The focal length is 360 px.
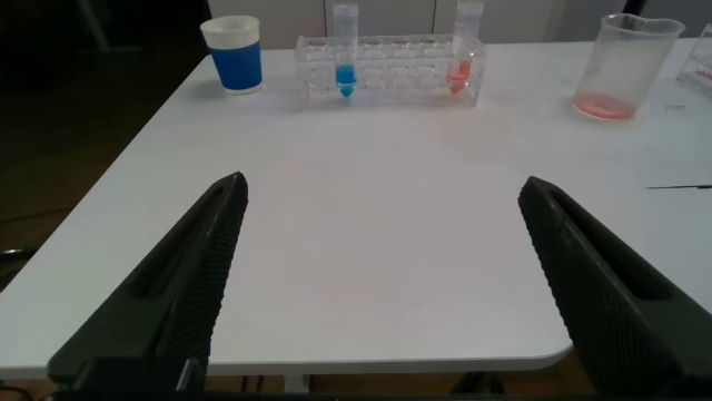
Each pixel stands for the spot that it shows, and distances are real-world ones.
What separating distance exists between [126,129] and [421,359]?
7.396 feet

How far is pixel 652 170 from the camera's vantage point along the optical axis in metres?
0.37

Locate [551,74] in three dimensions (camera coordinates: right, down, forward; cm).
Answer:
(31.3, -19.4, 55.3)

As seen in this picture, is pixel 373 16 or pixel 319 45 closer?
pixel 319 45

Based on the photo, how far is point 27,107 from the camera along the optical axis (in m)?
2.25

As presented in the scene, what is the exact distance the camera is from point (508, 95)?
504mm

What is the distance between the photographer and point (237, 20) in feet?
1.64

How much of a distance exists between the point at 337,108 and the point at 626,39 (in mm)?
336

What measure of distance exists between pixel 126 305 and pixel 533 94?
55.6 centimetres

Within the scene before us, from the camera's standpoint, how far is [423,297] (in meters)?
0.26

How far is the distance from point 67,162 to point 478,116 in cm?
205.5

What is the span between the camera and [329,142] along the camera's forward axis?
422mm

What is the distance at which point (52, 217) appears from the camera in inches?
57.86

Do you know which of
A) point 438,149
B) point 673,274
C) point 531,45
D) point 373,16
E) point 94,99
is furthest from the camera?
point 94,99

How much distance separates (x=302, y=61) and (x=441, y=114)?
0.19m

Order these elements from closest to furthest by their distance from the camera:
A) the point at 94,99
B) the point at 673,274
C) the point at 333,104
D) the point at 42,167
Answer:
the point at 673,274 → the point at 333,104 → the point at 42,167 → the point at 94,99

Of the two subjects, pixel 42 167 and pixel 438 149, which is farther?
pixel 42 167

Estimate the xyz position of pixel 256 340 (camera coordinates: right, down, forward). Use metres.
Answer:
(-0.062, 0.094, 0.239)

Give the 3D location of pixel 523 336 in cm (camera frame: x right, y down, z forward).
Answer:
(11.5, 9.1, 23.6)

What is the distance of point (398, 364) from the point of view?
22.8 centimetres

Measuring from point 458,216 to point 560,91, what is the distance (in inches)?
12.58

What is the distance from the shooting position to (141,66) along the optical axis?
2.68 m
